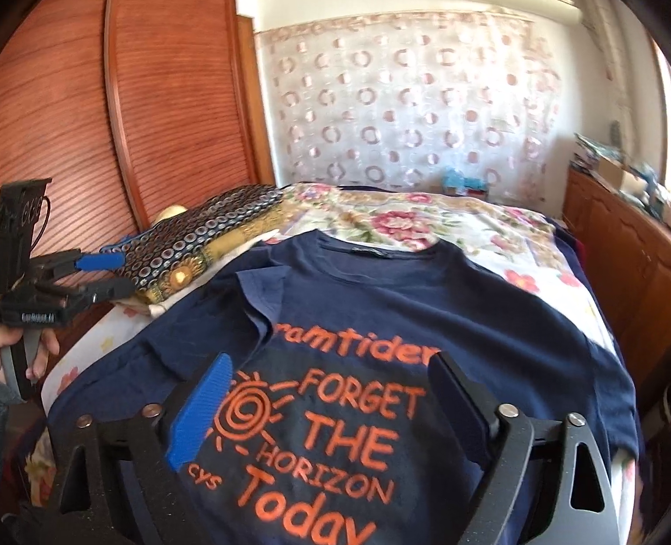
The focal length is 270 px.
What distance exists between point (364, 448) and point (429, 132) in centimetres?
199.8

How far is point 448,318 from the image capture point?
228 millimetres

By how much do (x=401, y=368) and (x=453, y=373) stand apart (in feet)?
0.399

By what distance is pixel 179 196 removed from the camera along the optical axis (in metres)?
0.934

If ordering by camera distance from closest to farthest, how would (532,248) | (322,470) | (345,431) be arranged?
(322,470) → (345,431) → (532,248)

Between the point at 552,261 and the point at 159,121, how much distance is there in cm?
152.3

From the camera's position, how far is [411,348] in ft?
0.708

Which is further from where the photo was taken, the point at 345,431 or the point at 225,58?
the point at 225,58

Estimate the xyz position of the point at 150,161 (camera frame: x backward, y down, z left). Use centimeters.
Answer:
(-76.7, -41.6, 67.2)

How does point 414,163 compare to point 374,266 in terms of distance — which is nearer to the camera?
point 374,266

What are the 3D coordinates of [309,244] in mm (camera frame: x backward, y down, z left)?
(-384, -39, 36)

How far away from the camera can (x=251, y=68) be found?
5.442ft

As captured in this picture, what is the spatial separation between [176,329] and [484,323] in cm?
32.0

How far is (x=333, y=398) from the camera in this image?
0.609 ft

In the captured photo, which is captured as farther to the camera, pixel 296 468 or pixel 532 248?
pixel 532 248

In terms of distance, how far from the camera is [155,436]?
0.052 m

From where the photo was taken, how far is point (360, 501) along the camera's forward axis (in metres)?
0.117

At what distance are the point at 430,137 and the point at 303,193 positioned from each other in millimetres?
1065

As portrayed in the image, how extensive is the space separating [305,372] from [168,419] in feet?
0.509

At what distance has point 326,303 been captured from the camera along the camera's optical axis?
0.904 ft

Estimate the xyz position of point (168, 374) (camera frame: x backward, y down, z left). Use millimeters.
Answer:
(-206, 94, 156)

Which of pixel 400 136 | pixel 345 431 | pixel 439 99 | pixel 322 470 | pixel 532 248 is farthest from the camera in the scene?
pixel 400 136

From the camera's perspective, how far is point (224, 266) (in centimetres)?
37.5
